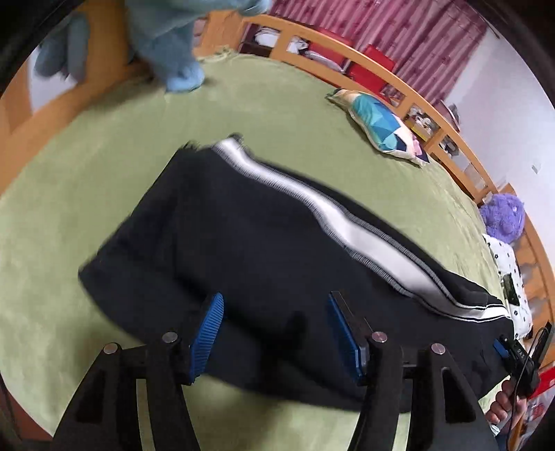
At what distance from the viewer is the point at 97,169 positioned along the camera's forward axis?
18.1 centimetres

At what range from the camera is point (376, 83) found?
1478 millimetres

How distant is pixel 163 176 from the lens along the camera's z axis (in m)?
0.19

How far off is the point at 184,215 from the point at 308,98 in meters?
0.64

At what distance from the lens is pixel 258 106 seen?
1.343 ft

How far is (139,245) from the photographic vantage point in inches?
5.93

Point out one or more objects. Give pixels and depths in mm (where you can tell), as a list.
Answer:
- black pants (263, 243)
- patchwork pillow (378, 125): 503 mm
- green bed (277, 114): 414 mm

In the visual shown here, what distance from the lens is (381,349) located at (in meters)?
0.07

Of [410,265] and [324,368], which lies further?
[410,265]

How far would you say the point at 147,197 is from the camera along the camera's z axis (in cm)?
16.9

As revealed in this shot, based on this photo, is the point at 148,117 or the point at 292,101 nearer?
the point at 148,117

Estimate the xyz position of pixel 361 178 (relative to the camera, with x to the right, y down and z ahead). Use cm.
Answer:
(17.3, -12.2, 38.3)

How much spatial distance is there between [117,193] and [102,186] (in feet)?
0.08

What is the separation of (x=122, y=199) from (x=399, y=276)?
0.32 m

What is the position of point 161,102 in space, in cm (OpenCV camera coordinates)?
(-21.2, -26.1, 30.0)

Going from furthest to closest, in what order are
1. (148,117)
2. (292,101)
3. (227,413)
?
1. (292,101)
2. (148,117)
3. (227,413)

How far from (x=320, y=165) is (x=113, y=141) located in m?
0.34

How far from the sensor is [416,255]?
22.6 centimetres
